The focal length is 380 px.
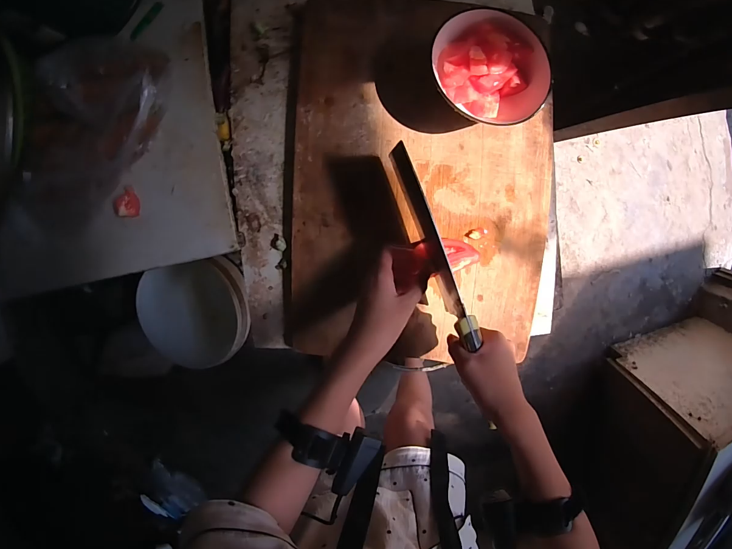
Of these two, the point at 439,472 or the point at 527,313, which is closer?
the point at 527,313

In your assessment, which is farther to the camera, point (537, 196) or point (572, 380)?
point (572, 380)

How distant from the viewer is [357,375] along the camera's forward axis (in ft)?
1.162

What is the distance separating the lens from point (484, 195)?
45.1 cm

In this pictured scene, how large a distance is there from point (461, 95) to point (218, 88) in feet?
1.077

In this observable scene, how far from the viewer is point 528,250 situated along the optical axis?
47.0 cm

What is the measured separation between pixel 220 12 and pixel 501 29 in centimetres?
39.5

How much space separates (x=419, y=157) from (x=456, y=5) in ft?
0.725

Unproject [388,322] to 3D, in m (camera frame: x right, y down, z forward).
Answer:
(0.023, 0.048, 0.377)

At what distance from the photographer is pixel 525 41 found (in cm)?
33.9

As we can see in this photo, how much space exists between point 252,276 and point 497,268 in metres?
0.333

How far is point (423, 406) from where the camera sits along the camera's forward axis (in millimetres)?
820

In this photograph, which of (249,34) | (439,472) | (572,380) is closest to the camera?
(249,34)

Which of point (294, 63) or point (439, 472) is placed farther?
point (439, 472)

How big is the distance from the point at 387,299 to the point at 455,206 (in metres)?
0.160

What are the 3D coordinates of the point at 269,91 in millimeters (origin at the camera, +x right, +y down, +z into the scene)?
(-127, -240, 439)

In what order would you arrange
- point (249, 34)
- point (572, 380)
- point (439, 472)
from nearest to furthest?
point (249, 34) → point (439, 472) → point (572, 380)

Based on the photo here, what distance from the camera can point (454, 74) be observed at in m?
0.363

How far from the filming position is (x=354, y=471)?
339 millimetres

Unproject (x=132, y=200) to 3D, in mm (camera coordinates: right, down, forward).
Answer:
(-311, -95, 421)

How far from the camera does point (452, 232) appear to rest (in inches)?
18.28

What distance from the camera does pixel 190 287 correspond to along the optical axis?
1.250 m

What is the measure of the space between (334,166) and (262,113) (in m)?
0.128
